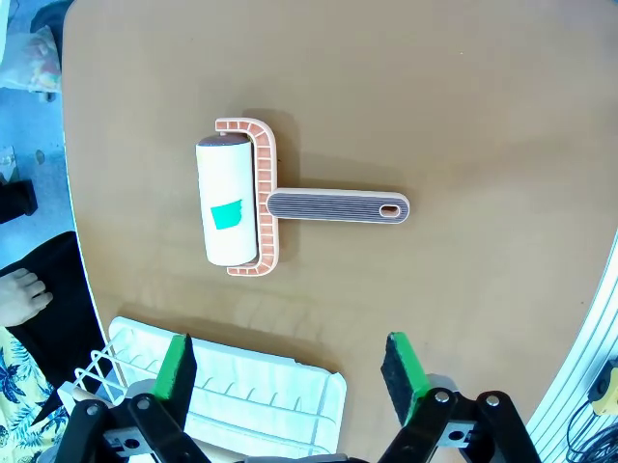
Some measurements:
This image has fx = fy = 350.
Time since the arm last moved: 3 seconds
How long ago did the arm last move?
The arm last moved 3 seconds ago.

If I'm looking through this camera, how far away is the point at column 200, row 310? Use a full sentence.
The estimated depth of the point at column 200, row 310 from the camera is 37.7 centimeters.

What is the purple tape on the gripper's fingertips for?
The fingertips have green on them, not purple.

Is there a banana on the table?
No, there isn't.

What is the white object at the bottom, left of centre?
It is a white plastic rack.

